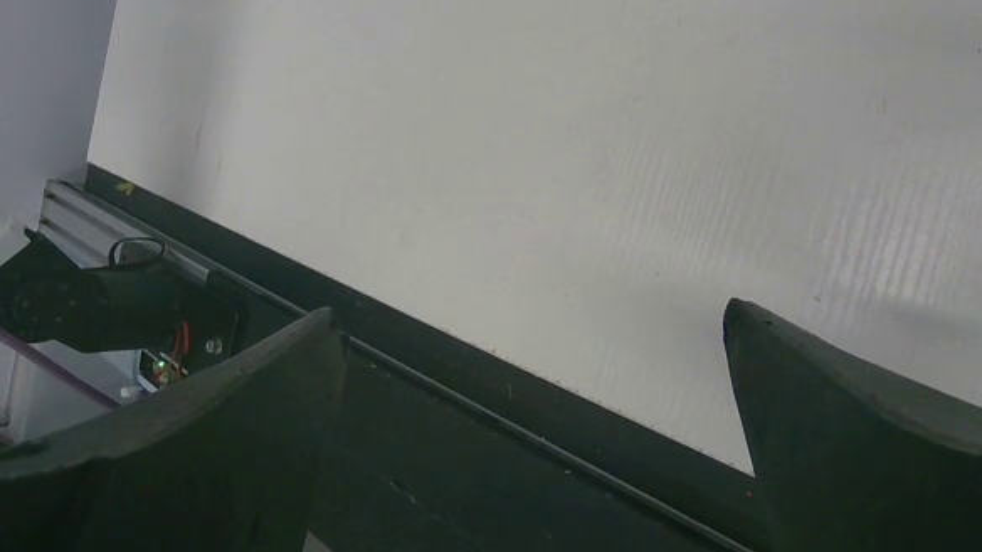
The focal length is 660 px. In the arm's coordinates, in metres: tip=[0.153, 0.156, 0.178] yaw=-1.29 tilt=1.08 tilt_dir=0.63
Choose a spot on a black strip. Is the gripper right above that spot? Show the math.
Black strip: at (685, 480)
Spot straight below the gripper: (747, 307)
Gap right in the picture: about -0.032 m
Gap up in the picture: about -0.079 m
Picture right, in the arm's axes = (cos(yaw), sin(yaw)) = (cos(-1.29), sin(-1.29)) = (0.277, -0.961)
Picture up, in the arm's axes = (-sin(yaw), cos(yaw)) = (0.961, 0.277)
Move = gap right * picture right + gap up * picture up = -0.032 * (0.277, -0.961) + (-0.079) * (0.961, 0.277) = (-0.085, 0.009) m
New position = tip + move = (0.153, 0.156) + (-0.085, 0.009) = (0.068, 0.165) m
Distance to move = sqrt((-0.085)^2 + 0.009^2) = 0.085 m
Lined up (within 0.02 m)? 0.085 >= 0.02, so no
